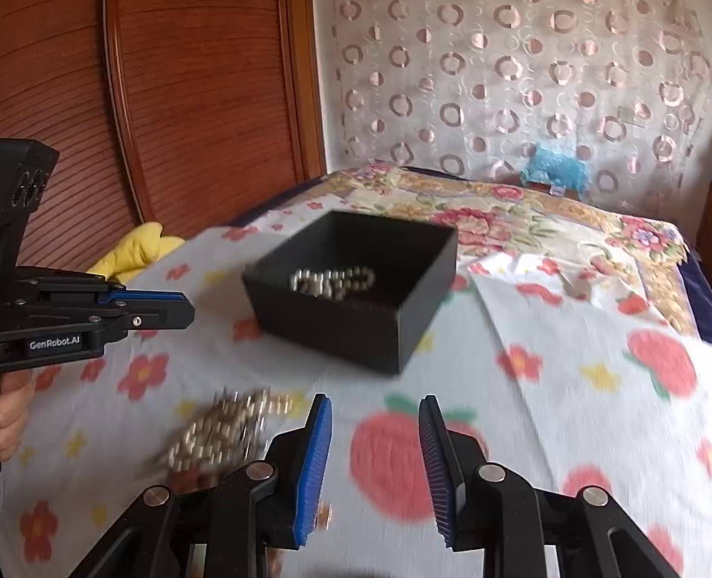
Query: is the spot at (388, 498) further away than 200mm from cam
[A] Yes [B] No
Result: [B] No
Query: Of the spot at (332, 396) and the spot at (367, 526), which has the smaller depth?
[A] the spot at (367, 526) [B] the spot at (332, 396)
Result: [A] the spot at (367, 526)
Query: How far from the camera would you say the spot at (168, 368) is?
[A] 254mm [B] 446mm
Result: [A] 254mm
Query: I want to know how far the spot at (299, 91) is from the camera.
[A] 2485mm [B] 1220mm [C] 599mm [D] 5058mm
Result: [B] 1220mm
